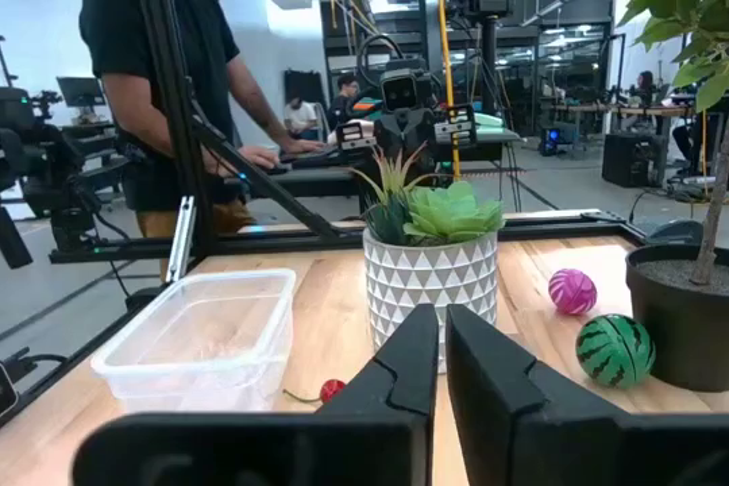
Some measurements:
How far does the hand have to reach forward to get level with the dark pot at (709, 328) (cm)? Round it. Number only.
20

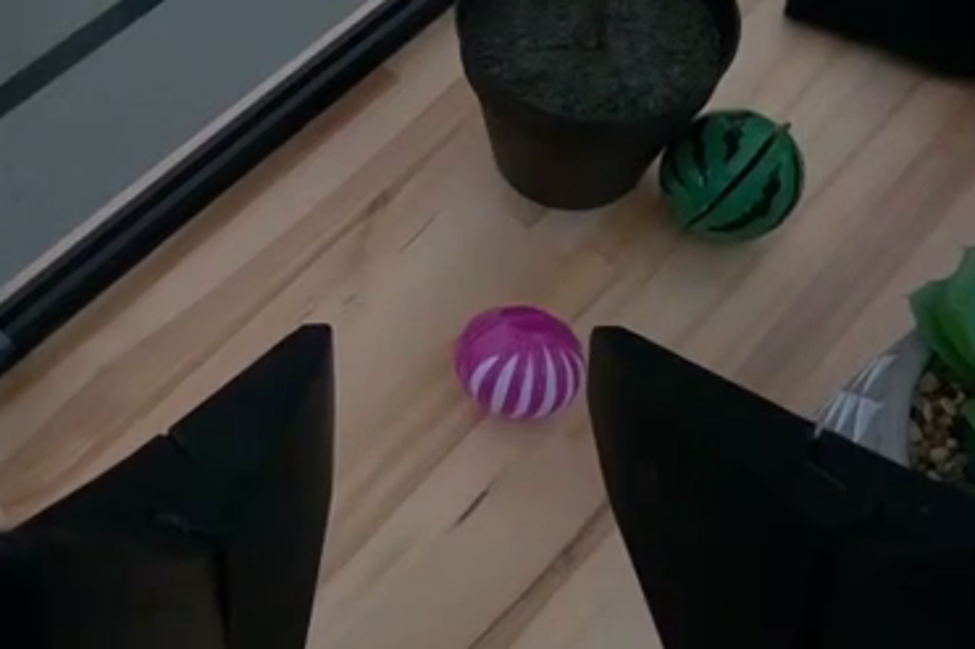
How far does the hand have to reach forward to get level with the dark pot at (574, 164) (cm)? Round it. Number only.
27

